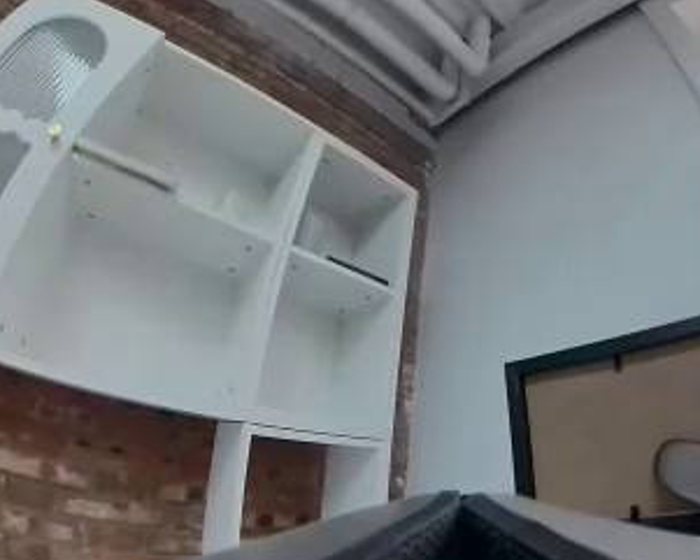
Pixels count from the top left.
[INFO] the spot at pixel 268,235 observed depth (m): 0.685
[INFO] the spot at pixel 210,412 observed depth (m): 0.531
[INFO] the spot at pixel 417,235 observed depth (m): 1.389
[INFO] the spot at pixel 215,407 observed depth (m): 0.537
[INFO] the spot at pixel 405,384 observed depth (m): 1.131
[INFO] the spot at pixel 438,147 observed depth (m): 1.655
